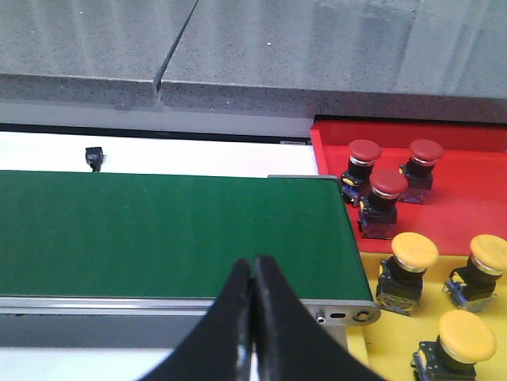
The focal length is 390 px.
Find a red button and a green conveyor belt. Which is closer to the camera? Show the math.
Red button: pixel (367, 151), depth ≈ 44.6 cm
Green conveyor belt: pixel (83, 234), depth ≈ 34.1 cm
Comparison: 34.1 < 44.6
Closer to the camera: green conveyor belt
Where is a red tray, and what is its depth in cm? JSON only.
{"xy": [465, 206], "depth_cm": 49.2}
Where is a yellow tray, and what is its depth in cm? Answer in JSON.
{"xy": [384, 344], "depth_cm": 34.6}
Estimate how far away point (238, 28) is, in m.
0.708
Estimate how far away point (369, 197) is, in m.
0.422
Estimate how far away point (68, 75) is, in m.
0.524
